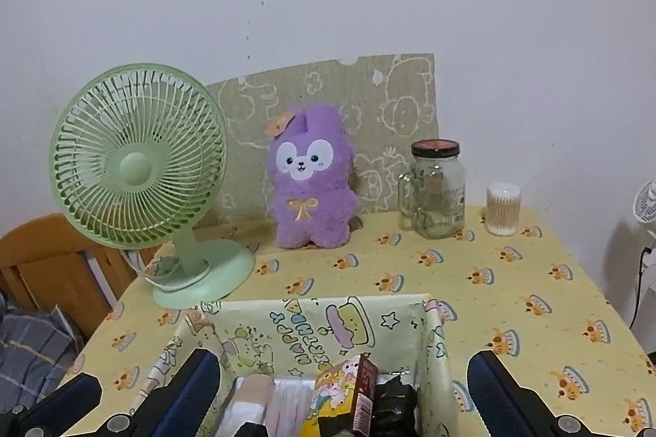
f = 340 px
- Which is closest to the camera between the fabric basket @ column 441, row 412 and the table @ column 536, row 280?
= fabric basket
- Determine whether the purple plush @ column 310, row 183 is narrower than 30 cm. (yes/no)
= Yes
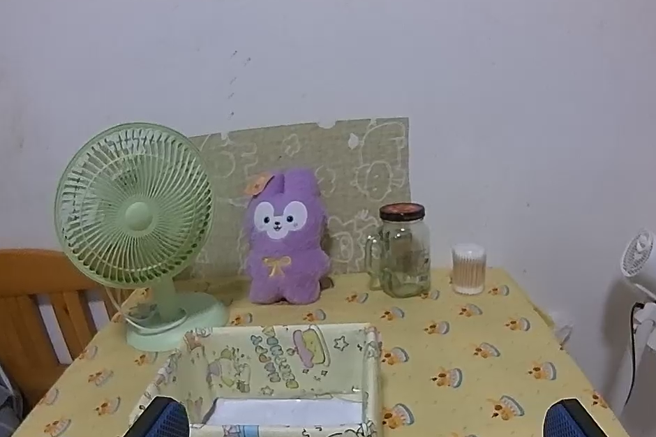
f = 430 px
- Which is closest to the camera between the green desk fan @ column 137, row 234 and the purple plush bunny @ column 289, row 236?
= green desk fan
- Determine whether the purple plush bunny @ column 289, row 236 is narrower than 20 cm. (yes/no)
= Yes
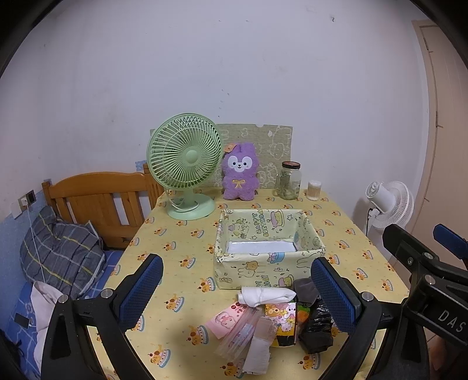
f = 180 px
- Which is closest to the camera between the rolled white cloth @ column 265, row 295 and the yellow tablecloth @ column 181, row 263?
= rolled white cloth
